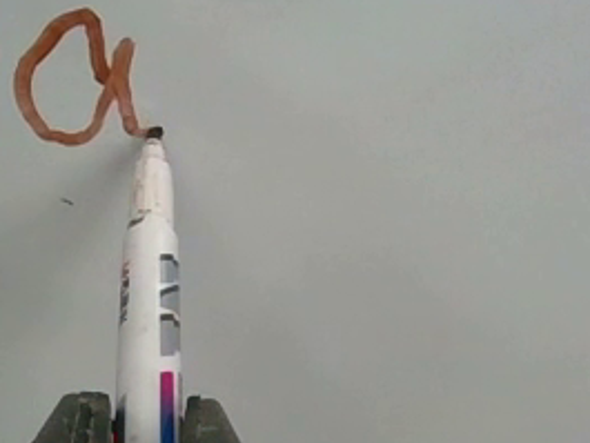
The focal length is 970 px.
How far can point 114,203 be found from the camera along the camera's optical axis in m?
0.21

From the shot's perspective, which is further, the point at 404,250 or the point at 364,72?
the point at 404,250

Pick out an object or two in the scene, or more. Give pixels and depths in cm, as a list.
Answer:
- white marker (150,335): 15.1 cm

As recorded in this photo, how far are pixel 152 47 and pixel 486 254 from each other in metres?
0.10

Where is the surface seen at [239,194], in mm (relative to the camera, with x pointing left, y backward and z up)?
(13, -215, 6)

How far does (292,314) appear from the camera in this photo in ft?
0.78

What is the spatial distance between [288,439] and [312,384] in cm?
2.1

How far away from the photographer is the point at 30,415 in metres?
0.24

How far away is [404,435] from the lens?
26.9 cm

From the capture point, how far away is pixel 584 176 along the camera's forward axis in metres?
0.23

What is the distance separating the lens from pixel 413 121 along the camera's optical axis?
214 millimetres

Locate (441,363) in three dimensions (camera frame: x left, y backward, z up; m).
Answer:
(-0.038, -0.256, -0.038)

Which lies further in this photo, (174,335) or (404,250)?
(404,250)

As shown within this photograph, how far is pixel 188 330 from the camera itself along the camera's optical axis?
0.23 meters

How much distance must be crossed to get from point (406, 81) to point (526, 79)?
0.086 ft

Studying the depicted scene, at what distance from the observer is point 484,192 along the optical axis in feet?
0.75

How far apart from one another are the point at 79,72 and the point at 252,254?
0.197 ft
